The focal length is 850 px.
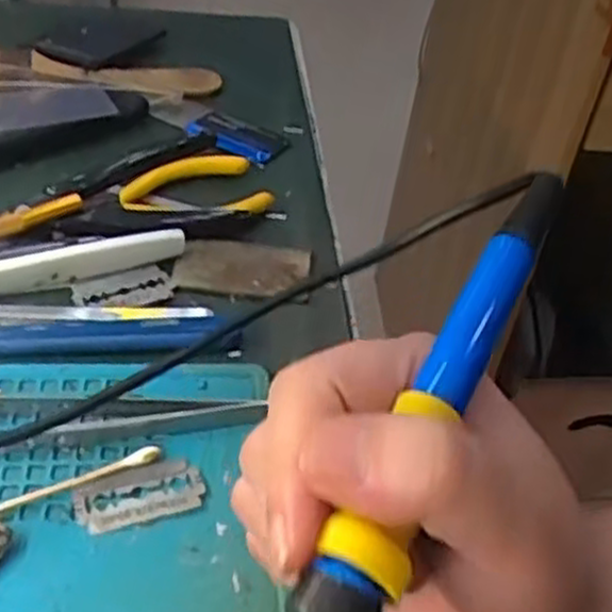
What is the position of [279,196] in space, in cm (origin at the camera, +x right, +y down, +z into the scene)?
(-1.3, -5.4, 41.5)

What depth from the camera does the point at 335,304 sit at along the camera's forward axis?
1.161 ft

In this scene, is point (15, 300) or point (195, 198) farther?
point (195, 198)

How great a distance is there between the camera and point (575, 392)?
1.09 meters

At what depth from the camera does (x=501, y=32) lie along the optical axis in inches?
43.00

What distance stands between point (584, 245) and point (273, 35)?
2.228 feet

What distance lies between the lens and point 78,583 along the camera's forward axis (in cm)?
25.4

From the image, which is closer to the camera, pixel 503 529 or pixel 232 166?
pixel 503 529

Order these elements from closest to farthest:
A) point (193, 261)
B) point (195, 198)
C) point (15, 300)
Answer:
point (15, 300) < point (193, 261) < point (195, 198)

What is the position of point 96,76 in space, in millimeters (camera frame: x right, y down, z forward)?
(-122, -134, 485)

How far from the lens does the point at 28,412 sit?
298 millimetres

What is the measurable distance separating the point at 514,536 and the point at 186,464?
13.3cm

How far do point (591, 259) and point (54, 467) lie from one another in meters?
0.99

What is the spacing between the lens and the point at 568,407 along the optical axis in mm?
1109

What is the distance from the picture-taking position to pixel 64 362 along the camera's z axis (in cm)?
31.7

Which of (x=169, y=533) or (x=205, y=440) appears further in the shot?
(x=205, y=440)

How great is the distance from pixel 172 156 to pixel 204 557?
8.66 inches

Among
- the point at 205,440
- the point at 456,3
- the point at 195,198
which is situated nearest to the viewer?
the point at 205,440

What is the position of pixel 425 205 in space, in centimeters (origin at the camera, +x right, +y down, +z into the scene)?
(19.6, -16.5, 140.2)

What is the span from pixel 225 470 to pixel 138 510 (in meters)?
0.03

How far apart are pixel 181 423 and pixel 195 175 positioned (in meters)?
0.17

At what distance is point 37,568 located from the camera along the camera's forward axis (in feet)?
0.84

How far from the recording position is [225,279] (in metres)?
0.37
